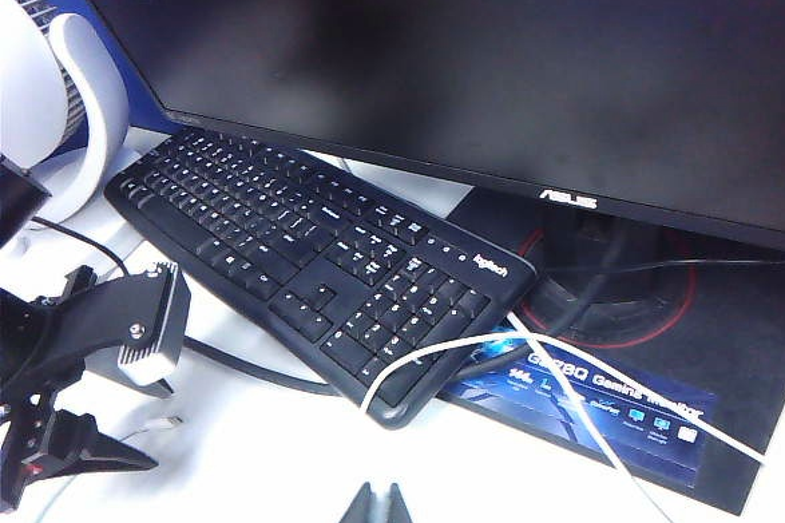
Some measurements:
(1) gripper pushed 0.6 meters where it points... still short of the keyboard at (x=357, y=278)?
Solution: nope
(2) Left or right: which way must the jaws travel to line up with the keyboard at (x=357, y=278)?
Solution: left
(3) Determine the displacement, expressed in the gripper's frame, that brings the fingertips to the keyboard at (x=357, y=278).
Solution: left: 0.056 meters, down: 0.173 meters, forward: 0.310 meters
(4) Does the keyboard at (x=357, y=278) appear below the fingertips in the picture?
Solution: nope
